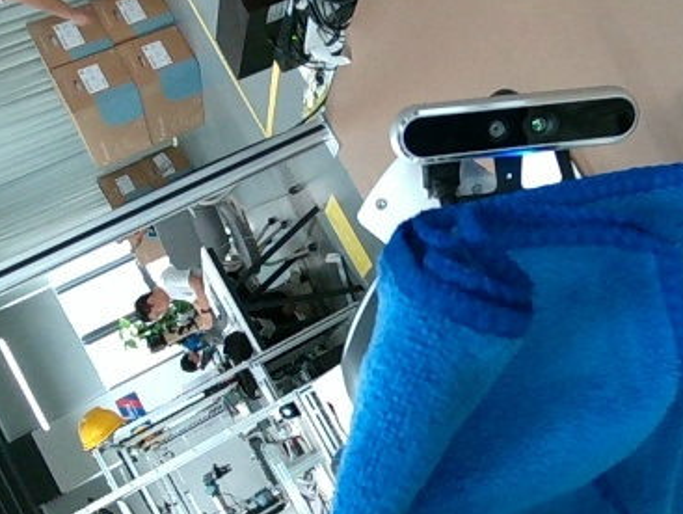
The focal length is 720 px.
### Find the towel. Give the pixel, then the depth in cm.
column 548, row 405, 14.3 centimeters

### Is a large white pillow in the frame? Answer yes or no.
No.

